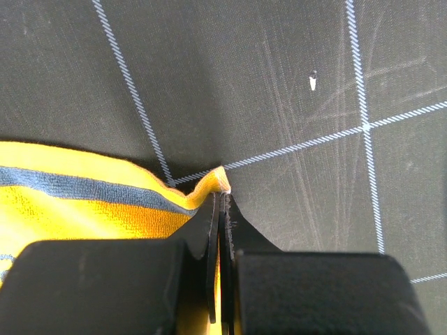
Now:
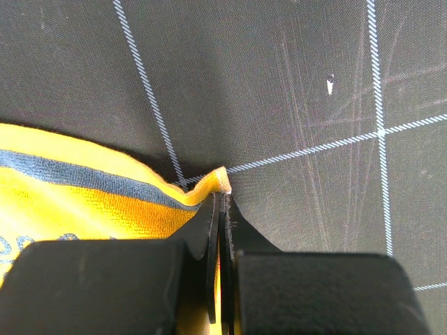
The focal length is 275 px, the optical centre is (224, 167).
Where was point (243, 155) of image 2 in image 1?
[230, 154]
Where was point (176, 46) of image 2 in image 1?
[159, 47]
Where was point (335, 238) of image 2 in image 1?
[326, 234]
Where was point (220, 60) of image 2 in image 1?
[203, 60]
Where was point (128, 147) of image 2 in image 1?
[115, 150]
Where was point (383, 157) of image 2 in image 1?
[370, 151]
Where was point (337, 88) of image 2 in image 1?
[320, 84]
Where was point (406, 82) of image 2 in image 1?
[388, 76]
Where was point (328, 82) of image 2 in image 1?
[311, 78]
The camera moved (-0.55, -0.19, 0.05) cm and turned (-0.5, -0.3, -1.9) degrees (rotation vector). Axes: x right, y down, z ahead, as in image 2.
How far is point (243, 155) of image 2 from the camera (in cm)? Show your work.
Same point in image 1: (230, 154)
Lens distortion: small
With the camera's turn undone = (230, 154) rotated by (0.5, 0.3, 1.9) degrees = (232, 152)
Disparity in x = 232 - 243 = -11 px
Pixels from centre = 232 - 224 = 8 px
Depth = (focal length * move right - pixels from centre * move ahead) / disparity = (275 * (-0.55) - 8 * 0.05) / (-11) = (-151.25 - 0.4) / (-11) = -151.65 / (-11) = 13.8 cm
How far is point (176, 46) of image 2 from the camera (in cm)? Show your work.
Same point in image 1: (159, 47)
Lens distortion: small
With the camera's turn undone = (159, 47) rotated by (0.5, 0.3, 1.9) degrees = (164, 42)
Disparity in x = 164 - 176 = -12 px
Pixels from centre = 164 - 224 = -60 px
Depth = (focal length * move right - pixels from centre * move ahead) / disparity = (275 * (-0.55) - (-60) * 0.05) / (-12) = (-151.25 - (-3)) / (-12) = -148.25 / (-12) = 12.4 cm
